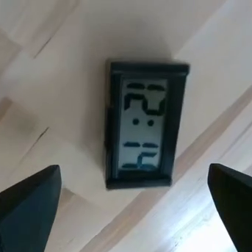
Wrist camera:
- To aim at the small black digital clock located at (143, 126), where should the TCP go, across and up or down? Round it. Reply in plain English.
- The move is 0 cm to the right and 2 cm up.
